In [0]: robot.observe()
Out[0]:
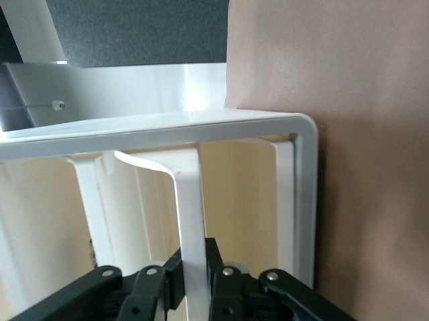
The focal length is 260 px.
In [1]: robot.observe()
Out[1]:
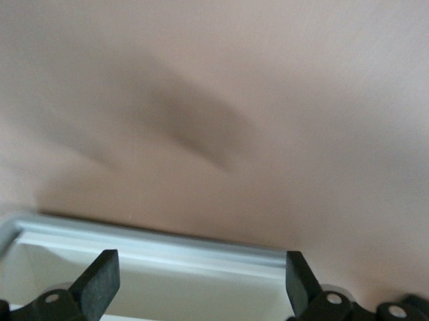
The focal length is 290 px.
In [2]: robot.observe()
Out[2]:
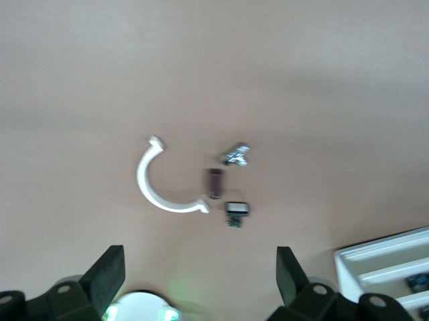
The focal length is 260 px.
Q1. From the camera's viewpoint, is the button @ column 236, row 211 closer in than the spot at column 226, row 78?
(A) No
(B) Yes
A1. (A) No

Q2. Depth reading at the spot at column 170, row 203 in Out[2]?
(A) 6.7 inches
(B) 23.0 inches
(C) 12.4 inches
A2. (B) 23.0 inches

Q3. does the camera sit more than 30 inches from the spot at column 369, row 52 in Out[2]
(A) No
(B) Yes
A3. (A) No

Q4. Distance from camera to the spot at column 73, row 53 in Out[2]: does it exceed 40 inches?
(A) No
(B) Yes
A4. (A) No

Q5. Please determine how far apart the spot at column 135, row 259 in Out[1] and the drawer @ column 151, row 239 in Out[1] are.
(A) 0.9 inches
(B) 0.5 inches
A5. (A) 0.9 inches

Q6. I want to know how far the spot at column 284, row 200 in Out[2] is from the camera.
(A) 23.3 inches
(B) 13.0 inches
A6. (A) 23.3 inches

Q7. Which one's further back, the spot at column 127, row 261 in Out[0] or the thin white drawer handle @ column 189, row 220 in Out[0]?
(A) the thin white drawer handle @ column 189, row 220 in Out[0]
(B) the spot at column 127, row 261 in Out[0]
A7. (B) the spot at column 127, row 261 in Out[0]

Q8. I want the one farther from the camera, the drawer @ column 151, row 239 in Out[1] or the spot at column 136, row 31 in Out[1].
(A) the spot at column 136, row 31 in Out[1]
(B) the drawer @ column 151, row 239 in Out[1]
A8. (B) the drawer @ column 151, row 239 in Out[1]

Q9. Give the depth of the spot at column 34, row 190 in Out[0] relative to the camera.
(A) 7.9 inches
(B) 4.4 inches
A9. (A) 7.9 inches

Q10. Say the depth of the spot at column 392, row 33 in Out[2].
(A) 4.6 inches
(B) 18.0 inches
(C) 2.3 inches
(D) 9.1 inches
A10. (B) 18.0 inches

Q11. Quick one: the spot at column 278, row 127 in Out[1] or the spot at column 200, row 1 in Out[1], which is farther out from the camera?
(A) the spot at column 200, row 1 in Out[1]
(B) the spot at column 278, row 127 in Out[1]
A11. (B) the spot at column 278, row 127 in Out[1]

